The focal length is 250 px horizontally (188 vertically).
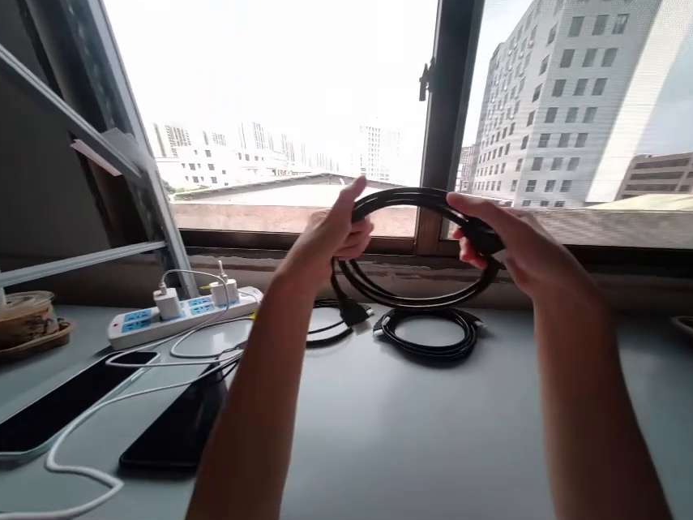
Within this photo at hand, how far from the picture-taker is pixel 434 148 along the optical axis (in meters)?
0.441

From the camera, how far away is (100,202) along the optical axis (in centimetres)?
65.6

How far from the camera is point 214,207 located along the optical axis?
239.9 cm

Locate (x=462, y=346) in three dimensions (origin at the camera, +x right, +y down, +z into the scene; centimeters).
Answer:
(17.7, 17.2, 37.3)

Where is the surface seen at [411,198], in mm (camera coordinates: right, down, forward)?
(51, -64, 190)

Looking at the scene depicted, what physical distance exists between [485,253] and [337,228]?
0.115m

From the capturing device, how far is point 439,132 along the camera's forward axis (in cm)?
42.8

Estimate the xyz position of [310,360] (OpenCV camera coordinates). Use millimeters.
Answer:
(-57, 219, 441)

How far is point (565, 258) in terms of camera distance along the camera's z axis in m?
0.144

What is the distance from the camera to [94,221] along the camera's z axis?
0.678m

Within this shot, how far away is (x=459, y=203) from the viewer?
15.8 centimetres

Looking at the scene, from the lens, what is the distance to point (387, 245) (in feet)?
1.805

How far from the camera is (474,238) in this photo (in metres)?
0.174
